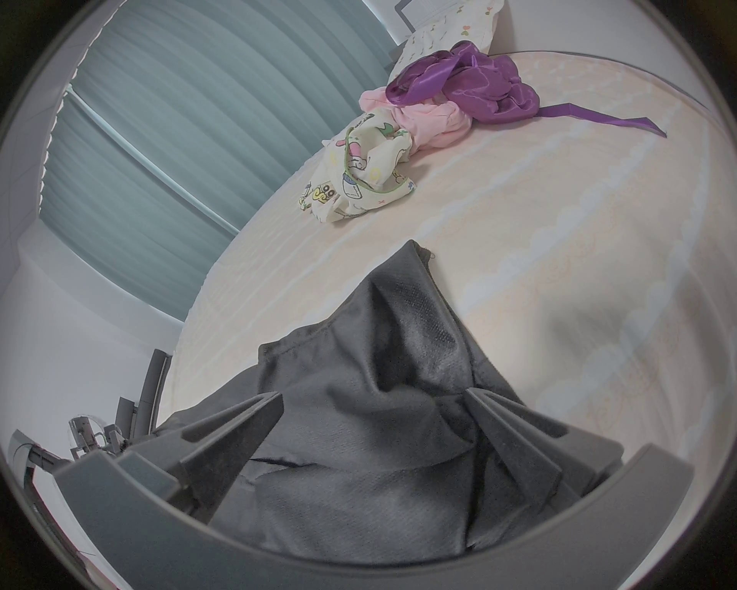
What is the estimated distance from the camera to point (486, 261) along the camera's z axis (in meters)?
0.121

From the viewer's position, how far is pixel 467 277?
125 mm

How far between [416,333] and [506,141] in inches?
9.44

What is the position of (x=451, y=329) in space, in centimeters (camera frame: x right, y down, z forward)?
(4.8, 1.9, 10.7)

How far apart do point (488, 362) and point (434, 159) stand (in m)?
0.246

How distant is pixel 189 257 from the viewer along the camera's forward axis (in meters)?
1.431

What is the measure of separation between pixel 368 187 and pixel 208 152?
1.598 m

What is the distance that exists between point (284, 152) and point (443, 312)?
1.549 meters

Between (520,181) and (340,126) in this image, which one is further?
(340,126)

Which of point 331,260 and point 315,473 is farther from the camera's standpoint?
point 331,260

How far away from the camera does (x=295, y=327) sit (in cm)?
21.0

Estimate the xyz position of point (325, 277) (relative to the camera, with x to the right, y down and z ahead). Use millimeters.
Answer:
(-48, -20, 221)

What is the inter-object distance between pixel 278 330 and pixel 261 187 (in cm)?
149.3

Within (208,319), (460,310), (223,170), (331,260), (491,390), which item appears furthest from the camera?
(223,170)

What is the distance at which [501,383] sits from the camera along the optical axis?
0.085 metres

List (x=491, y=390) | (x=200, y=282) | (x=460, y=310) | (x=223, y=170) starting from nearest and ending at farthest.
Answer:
(x=491, y=390) < (x=460, y=310) < (x=223, y=170) < (x=200, y=282)

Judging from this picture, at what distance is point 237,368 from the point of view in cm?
25.3

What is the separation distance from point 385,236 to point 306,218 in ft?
0.806

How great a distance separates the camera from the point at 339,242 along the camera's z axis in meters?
0.242

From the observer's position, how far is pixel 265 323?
0.257m

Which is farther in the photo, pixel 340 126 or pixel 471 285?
pixel 340 126

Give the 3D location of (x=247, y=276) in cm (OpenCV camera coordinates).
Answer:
(-28.9, -4.6, 43.4)

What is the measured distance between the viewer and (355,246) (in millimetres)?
218
